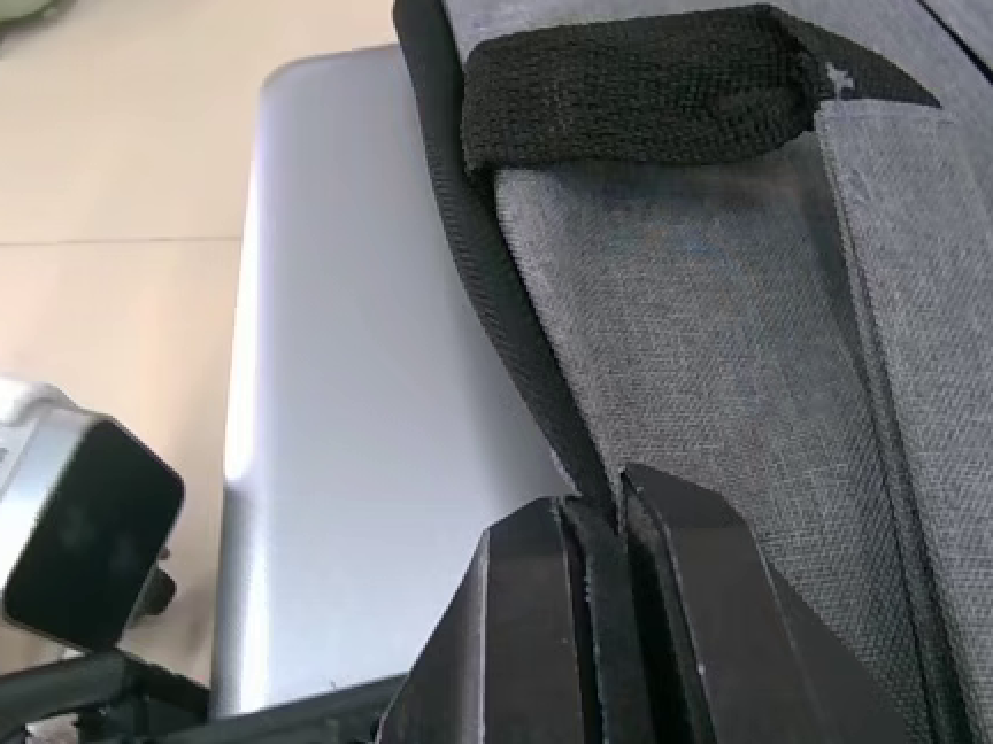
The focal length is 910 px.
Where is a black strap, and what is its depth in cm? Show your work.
Pixel: (706, 86)
Edge pixels: (462, 114), (896, 67)
Span in pixels = sqrt((896 - 462)**2 + (114 - 67)**2) = 437 px
Physical span ~ 6.3 cm
Depth = focal length * physical span / span in pixels = 910 * 6.3 / 437 = 13.1 cm
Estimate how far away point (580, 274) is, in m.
0.119
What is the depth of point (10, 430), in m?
0.147
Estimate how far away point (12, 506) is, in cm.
14.0
